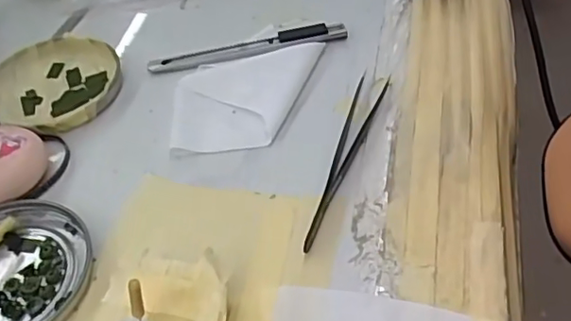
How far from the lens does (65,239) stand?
0.29m

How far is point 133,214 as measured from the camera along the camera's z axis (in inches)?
11.66

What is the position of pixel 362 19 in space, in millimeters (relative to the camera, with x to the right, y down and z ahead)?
(53, -96, 381)

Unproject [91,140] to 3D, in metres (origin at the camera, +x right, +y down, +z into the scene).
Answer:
(-0.108, -0.012, 0.334)

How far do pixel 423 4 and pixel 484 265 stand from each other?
200 millimetres

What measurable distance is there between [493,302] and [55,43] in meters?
0.31

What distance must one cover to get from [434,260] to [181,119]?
0.16 metres

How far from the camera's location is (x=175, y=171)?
31.3 cm

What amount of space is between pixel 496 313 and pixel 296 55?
0.641 feet

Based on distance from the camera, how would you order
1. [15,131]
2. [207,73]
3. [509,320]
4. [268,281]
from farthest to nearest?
[207,73], [15,131], [268,281], [509,320]

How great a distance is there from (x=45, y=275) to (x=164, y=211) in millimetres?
59

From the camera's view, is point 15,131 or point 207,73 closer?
point 15,131

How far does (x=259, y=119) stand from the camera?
1.068ft

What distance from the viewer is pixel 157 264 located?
24.0 cm

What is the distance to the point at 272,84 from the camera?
0.34m

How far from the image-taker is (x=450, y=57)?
0.34m

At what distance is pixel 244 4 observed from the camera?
40.9 centimetres

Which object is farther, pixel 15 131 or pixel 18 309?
pixel 15 131

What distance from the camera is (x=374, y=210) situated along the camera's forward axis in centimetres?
28.3

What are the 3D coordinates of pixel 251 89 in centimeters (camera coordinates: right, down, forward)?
(-1.9, -4.3, 34.2)

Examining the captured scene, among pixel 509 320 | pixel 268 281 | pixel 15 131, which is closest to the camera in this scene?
pixel 509 320

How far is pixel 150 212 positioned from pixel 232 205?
0.04m
